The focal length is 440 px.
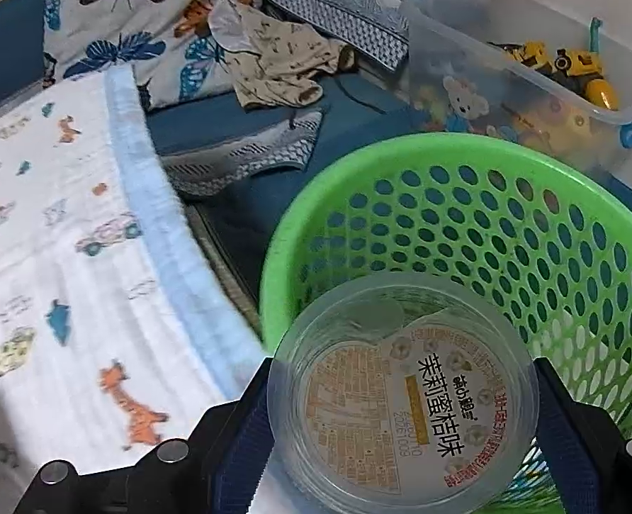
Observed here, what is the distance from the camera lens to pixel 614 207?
26.0cm

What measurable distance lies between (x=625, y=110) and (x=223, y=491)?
610mm

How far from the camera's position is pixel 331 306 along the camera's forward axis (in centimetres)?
11.6

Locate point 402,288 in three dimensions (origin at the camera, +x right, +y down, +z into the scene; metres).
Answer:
(0.023, 0.008, 0.116)

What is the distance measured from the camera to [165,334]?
0.219m

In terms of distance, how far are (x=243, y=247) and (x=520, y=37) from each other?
0.697 m

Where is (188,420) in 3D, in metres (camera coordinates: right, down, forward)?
(-0.062, 0.075, 0.190)

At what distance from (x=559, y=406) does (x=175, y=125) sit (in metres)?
0.928

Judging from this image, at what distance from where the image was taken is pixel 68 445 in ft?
0.592

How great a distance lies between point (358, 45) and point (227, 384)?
2.862ft

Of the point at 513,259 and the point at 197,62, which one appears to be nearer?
the point at 513,259

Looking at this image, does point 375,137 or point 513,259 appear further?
point 375,137

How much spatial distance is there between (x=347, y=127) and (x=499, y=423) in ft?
2.580

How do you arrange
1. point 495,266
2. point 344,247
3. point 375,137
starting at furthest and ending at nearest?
point 375,137, point 495,266, point 344,247

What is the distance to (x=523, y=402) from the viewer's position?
0.097m

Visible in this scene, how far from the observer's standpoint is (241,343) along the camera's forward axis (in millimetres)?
213

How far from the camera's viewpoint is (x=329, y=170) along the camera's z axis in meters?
0.264

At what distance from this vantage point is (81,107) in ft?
1.245

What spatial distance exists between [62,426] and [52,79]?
1.009 metres

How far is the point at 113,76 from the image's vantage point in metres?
0.411

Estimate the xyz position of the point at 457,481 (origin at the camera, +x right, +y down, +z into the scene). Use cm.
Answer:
(3.1, 5.2, 8.8)

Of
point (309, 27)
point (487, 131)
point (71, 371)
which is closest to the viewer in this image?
point (71, 371)

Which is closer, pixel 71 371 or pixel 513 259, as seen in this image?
pixel 71 371
